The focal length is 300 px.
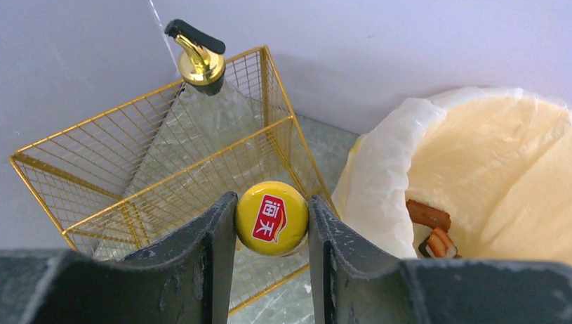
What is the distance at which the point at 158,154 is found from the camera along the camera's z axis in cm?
51.9

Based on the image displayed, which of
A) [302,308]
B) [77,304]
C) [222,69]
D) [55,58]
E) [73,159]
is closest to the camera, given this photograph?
[77,304]

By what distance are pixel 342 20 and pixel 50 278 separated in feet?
1.233

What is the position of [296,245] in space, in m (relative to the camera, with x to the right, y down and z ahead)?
(0.004, 0.035, 0.126)

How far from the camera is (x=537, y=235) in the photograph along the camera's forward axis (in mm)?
363

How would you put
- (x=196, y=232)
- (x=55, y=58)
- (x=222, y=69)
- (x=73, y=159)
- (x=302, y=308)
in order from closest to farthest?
(x=196, y=232) < (x=222, y=69) < (x=55, y=58) < (x=73, y=159) < (x=302, y=308)

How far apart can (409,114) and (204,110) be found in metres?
0.193

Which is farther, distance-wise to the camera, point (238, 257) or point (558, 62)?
point (238, 257)

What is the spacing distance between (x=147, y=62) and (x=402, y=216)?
1.442ft

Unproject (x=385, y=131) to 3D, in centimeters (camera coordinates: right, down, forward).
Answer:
(10.0, -3.0, 30.5)

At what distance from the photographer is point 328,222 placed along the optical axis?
0.103 meters

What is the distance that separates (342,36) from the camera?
0.373m

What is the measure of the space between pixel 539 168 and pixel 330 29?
28.7cm

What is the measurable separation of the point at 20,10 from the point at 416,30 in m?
0.386

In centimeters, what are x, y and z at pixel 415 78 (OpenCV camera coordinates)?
(16.5, -10.7, 38.5)

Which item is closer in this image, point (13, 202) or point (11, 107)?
point (11, 107)

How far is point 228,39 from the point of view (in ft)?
1.503

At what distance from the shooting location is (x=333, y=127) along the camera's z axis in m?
0.546

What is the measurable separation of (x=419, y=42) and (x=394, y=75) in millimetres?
62

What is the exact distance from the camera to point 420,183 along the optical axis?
47.8 centimetres

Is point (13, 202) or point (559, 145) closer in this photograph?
point (559, 145)

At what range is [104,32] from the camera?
376 mm

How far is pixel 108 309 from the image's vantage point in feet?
0.145
